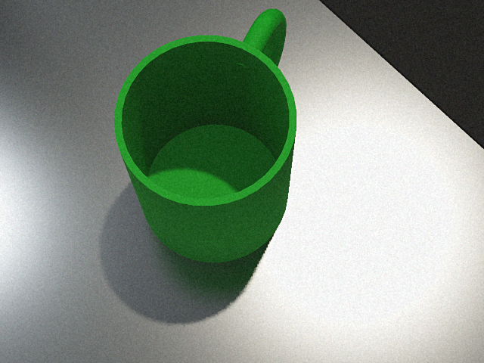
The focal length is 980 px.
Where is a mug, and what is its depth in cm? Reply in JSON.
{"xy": [211, 140], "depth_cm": 49.6}
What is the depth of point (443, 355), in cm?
46.7
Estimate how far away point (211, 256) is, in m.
0.469
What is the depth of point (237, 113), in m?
0.478
